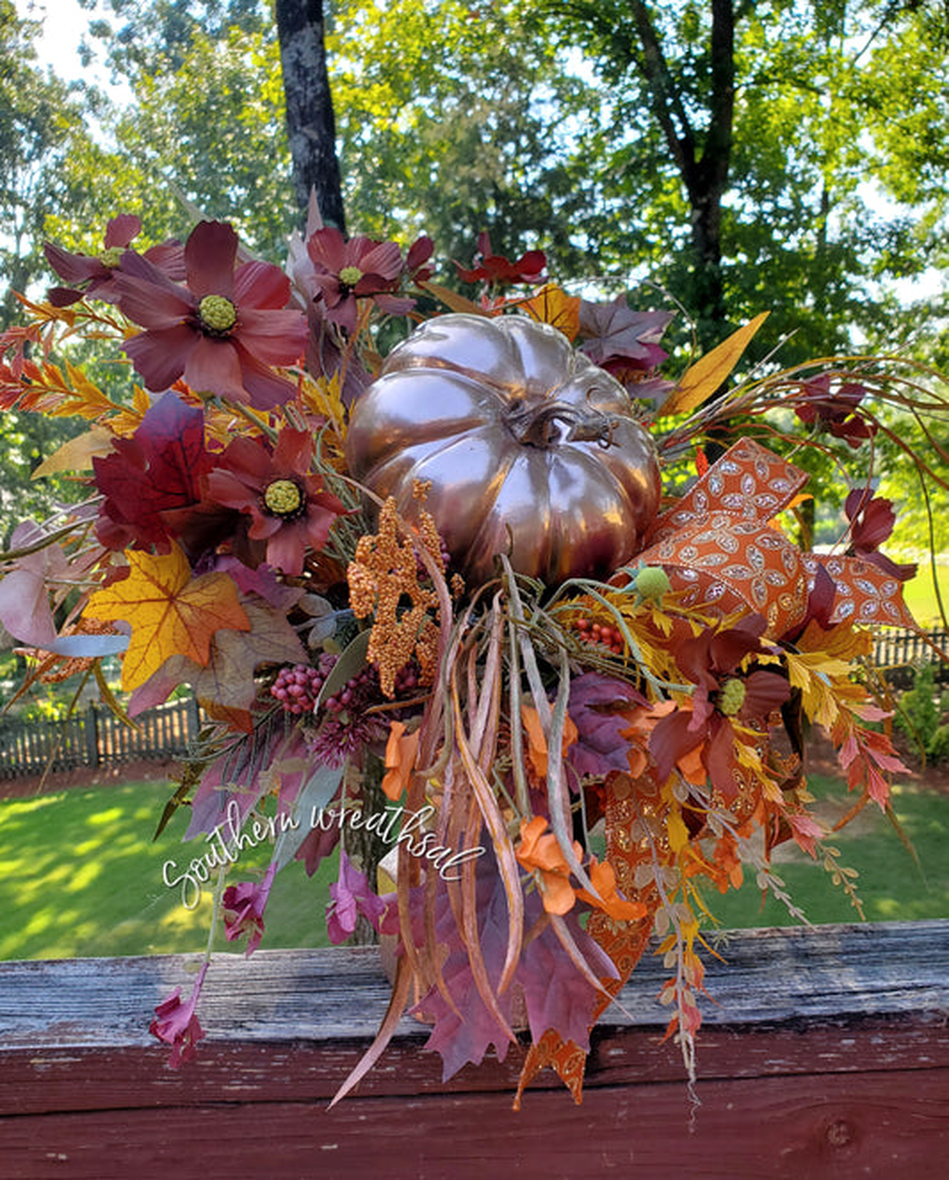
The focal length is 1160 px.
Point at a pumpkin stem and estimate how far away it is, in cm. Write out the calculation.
Pixel: (554, 424)
Edge pixels: (506, 420), (613, 428)
Apparent size = √((613 - 506)² + (428 - 420)²) = 107 px
Actual size ≈ 7.4 cm
Depth = focal length · actual size / apparent size = 1160 · 7.4 / 107 = 80.2 cm
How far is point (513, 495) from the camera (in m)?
0.783
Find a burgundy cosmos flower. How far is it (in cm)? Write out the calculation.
Pixel: (212, 321)
Edge pixels: (121, 267), (291, 363)
Apparent size = √((291 - 121)² + (363 - 267)²) = 195 px
Actual size ≈ 11.3 cm
Depth = focal length · actual size / apparent size = 1160 · 11.3 / 195 = 67.2 cm
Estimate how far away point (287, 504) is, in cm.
67.9
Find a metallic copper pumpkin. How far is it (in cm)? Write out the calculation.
Pixel: (508, 447)
Edge pixels: (383, 372), (643, 529)
Apparent size = √((643 - 383)² + (529 - 372)²) = 304 px
Actual size ≈ 21.2 cm
Depth = focal length · actual size / apparent size = 1160 · 21.2 / 304 = 80.9 cm
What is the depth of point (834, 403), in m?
0.924
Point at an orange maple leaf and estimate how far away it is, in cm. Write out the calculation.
Pixel: (168, 613)
Edge pixels: (86, 614), (239, 602)
Apparent size = √((239 - 86)² + (614 - 602)²) = 153 px
Actual size ≈ 9.0 cm
Depth = focal length · actual size / apparent size = 1160 · 9.0 / 153 = 68.2 cm
